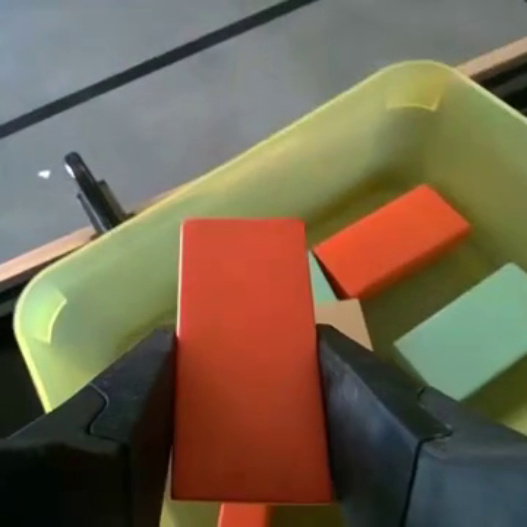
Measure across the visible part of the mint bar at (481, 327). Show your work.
Actual size ~ 2.9 cm
Edges: (460, 298), (509, 367)
Size in pixels = sqrt((509 - 460)**2 + (367 - 298)**2) = 85 px
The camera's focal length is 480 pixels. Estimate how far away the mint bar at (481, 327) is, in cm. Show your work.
Depth = focal length * actual size / size in pixels = 480 * 2.9 / 85 = 16.4 cm
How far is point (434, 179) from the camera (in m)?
0.21
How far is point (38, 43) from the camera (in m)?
1.87
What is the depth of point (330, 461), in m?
0.09
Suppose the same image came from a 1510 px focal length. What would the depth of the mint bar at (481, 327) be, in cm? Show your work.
Depth = focal length * actual size / size in pixels = 1510 * 2.9 / 85 = 51.5 cm
